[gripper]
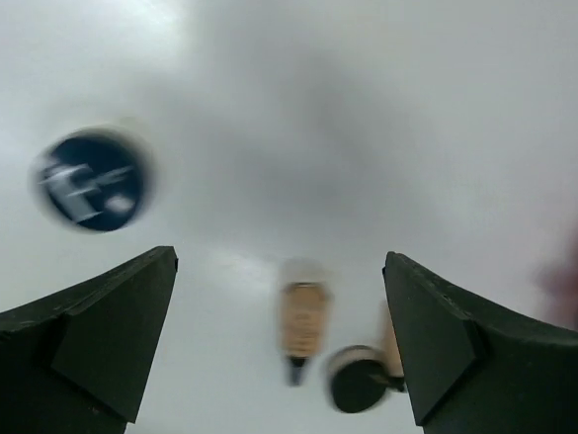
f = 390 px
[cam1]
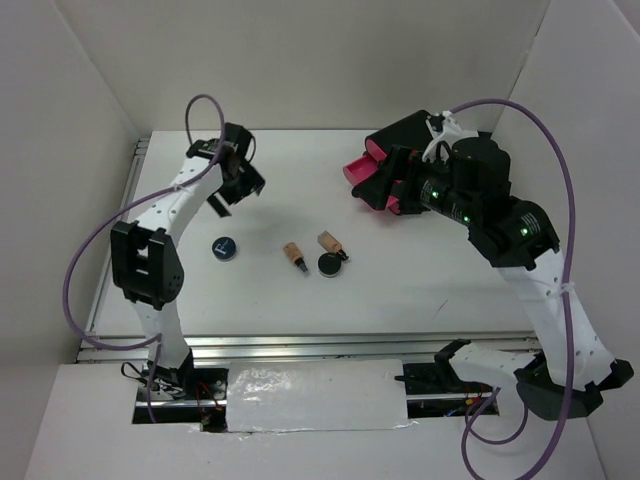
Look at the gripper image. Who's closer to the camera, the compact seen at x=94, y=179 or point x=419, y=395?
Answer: Point x=419, y=395.
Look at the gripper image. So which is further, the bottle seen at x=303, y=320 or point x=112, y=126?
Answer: The bottle seen at x=303, y=320.
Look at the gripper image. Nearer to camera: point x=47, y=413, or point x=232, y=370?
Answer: Point x=47, y=413.
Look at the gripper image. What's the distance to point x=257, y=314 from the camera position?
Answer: About 33.1 centimeters.
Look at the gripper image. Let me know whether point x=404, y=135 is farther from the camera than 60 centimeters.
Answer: No.
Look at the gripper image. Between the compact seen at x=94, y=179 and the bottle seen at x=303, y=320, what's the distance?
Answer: About 17.8 centimeters.
